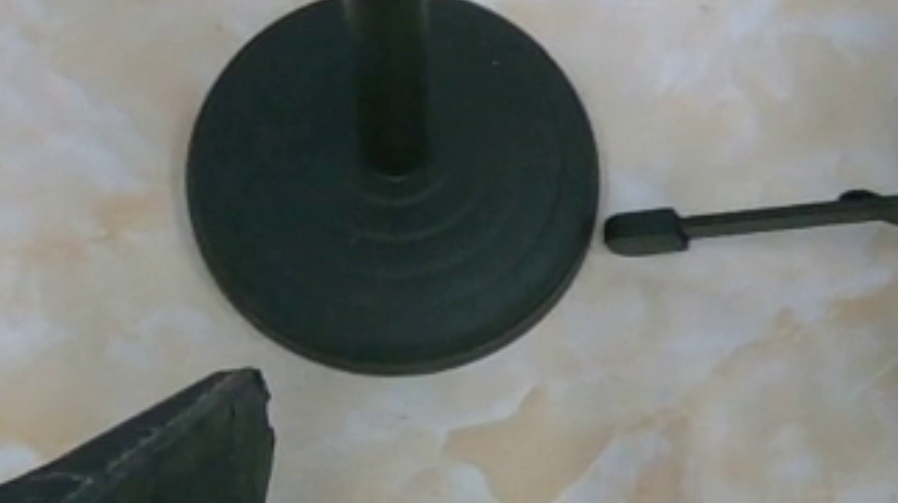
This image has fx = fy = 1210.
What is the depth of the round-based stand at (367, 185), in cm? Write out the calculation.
Physical span ≈ 10.7 cm
Endpoints: (188, 195), (596, 173)
Span in the image = √((596 − 188)² + (195 − 173)²) = 409 px
Distance = focal length × physical span ÷ span in the image = 1210 × 10.7 ÷ 409 = 31.7 cm
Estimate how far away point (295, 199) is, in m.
0.31
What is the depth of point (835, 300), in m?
0.34
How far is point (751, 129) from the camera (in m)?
0.35
